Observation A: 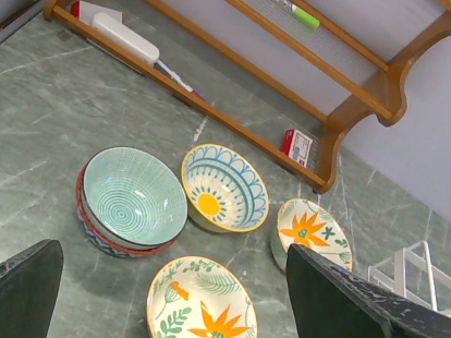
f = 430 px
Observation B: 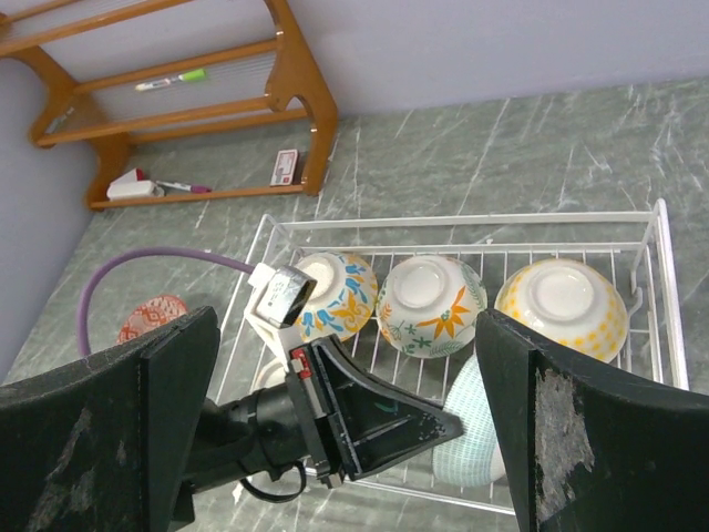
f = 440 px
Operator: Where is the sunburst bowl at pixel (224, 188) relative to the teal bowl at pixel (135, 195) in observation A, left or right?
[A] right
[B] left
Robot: A
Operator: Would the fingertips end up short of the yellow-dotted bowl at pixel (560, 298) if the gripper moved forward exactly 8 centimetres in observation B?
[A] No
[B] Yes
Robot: B
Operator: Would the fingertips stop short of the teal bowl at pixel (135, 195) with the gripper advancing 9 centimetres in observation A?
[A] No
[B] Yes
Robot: B
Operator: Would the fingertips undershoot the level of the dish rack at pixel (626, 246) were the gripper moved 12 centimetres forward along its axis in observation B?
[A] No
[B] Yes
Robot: B
